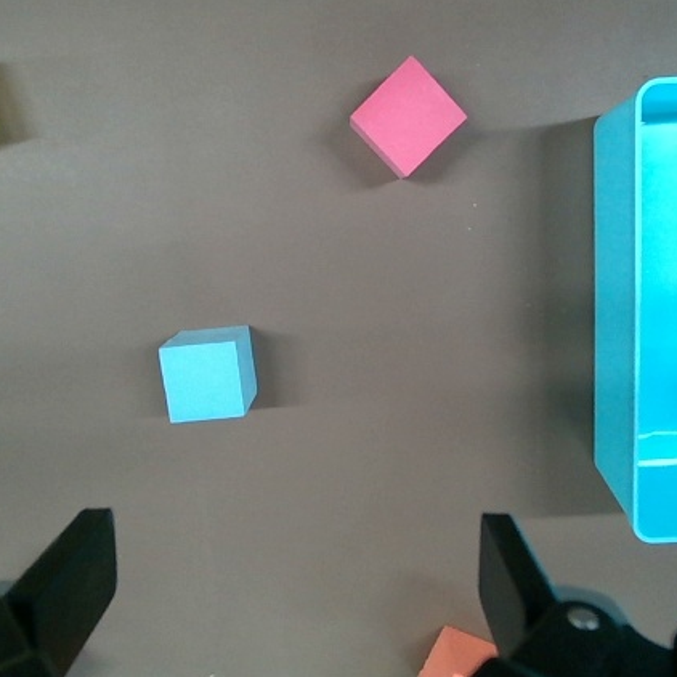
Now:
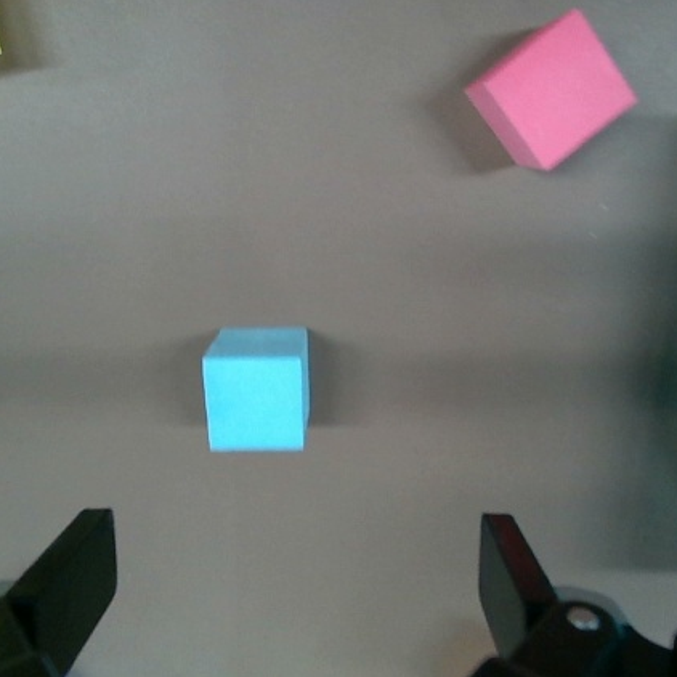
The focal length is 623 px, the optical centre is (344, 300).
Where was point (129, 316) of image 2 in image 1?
[106, 328]
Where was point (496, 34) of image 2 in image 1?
[369, 80]
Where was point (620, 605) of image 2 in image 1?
[546, 550]
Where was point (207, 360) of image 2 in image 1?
[162, 349]
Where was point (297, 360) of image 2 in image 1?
[233, 343]
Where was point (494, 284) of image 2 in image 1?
[395, 276]
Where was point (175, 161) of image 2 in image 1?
[133, 201]
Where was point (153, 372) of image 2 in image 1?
[128, 373]
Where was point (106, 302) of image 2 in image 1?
[87, 318]
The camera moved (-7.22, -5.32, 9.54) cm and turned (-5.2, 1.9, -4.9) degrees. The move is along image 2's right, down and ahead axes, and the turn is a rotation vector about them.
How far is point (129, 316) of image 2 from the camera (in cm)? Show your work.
Same point in image 1: (106, 328)
Lens distortion: small
With the camera's turn undone = (106, 328) rotated by (5.2, -1.9, 4.9) degrees = (83, 250)
Parallax in y = 250 - 316 = -66 px
Pixels from centre = 250 - 300 = -50 px
Depth = (focal length × move down - pixels from centre × move ahead) / parallax = (623 × (-5.32) - (-50) × 9.54) / (-66) = (-3314.36 - (-477)) / (-66) = -2837.36 / (-66) = 43.0 cm
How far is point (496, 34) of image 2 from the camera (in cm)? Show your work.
Same point in image 1: (369, 80)
Lens distortion: small
With the camera's turn undone = (369, 80) rotated by (5.2, -1.9, 4.9) degrees = (371, 17)
Parallax in x = 371 - 496 = -125 px
Pixels from centre = 371 - 344 = 27 px
Depth = (focal length × move right - pixels from centre × move ahead) / parallax = (623 × (-7.22) - 27 × 9.54) / (-125) = (-4498.06 - 257.58) / (-125) = -4755.64 / (-125) = 38.0 cm
